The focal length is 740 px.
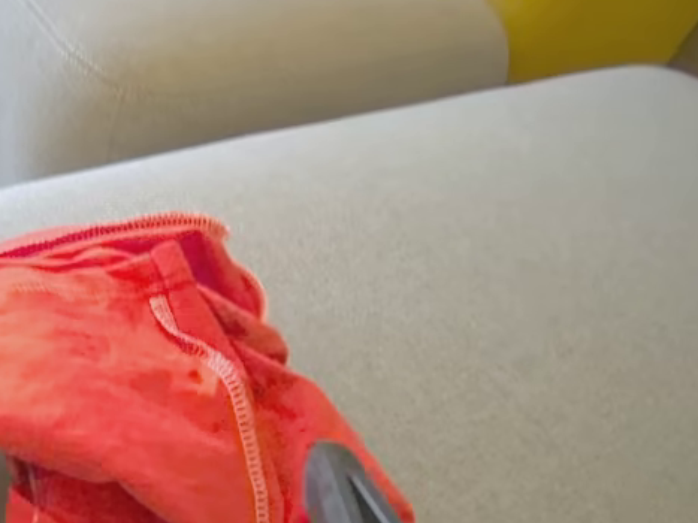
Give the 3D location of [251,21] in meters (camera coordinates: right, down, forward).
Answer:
(-0.103, -0.250, 0.806)

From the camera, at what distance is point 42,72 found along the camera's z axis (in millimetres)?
678

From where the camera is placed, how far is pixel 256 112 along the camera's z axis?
2.374 ft

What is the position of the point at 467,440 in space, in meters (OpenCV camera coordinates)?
(0.066, 0.104, 0.452)

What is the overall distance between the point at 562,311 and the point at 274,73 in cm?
35.3

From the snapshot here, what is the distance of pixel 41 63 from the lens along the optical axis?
0.681m

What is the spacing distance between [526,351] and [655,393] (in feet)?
0.284

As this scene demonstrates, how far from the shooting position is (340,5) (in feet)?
2.907

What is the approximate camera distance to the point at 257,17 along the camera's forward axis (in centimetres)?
81.5

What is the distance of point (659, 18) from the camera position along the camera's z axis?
1.008 metres

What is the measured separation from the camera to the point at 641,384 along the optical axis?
21.51 inches

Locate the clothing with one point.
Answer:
(30, 378)

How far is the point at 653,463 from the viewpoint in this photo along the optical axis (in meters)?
0.494
